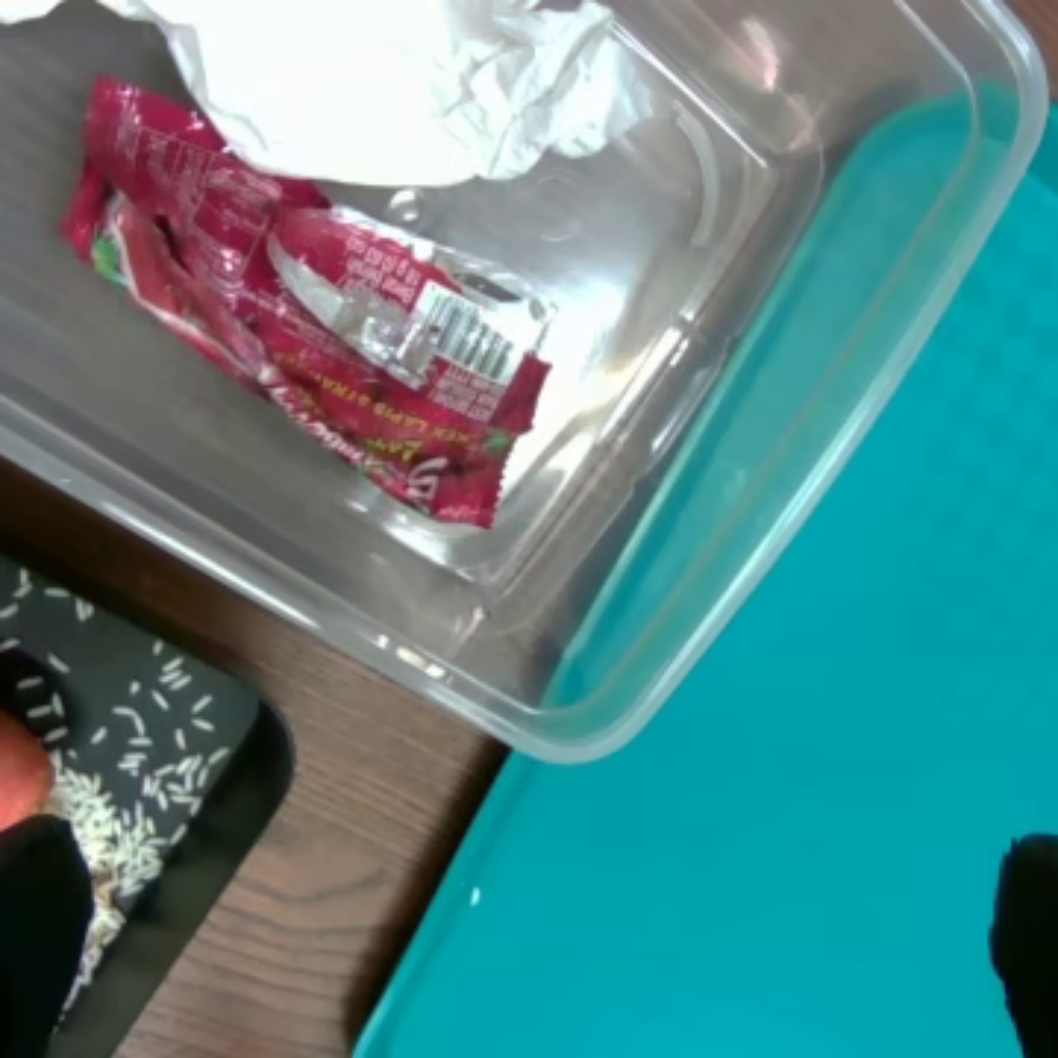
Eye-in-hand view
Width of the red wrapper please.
5.3 cm
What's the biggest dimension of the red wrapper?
12.5 cm
